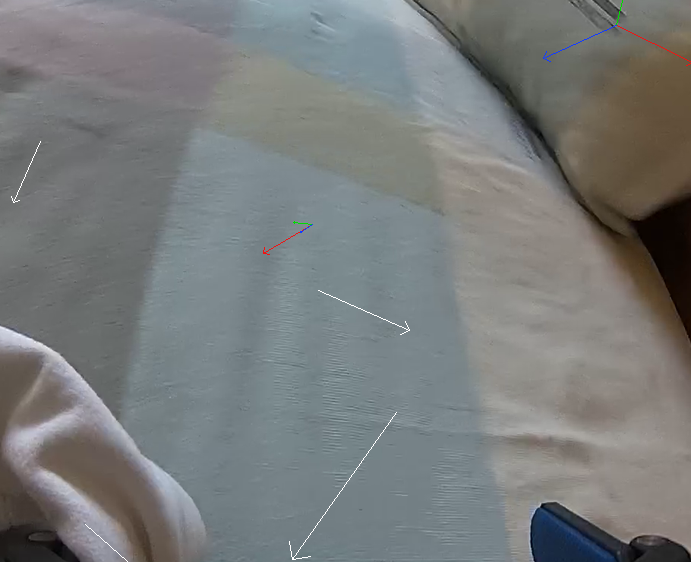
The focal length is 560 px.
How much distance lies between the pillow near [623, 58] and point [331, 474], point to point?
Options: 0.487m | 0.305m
0.487m
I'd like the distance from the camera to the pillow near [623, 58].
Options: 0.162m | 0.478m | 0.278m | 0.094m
0.478m
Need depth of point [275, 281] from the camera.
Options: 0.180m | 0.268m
0.268m
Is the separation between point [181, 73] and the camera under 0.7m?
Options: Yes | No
Yes
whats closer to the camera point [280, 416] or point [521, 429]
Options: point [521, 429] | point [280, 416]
point [280, 416]
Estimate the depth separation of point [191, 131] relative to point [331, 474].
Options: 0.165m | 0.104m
0.104m
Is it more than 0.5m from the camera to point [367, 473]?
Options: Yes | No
No
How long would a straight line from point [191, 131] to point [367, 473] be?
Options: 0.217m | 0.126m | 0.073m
0.217m
